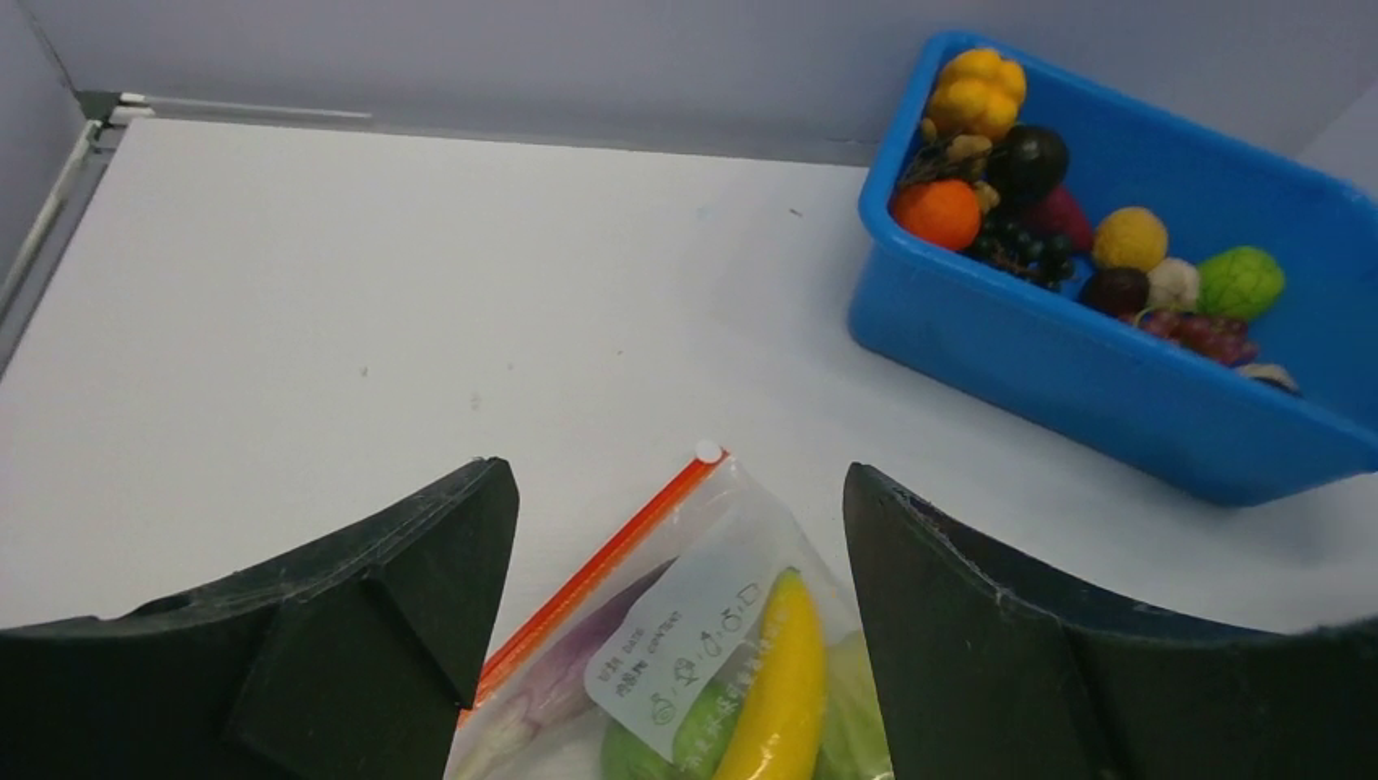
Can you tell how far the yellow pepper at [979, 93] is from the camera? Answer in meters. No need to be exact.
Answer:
0.54
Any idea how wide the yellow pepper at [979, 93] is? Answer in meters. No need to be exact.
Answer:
0.07
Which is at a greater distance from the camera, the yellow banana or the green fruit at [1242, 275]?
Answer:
green fruit
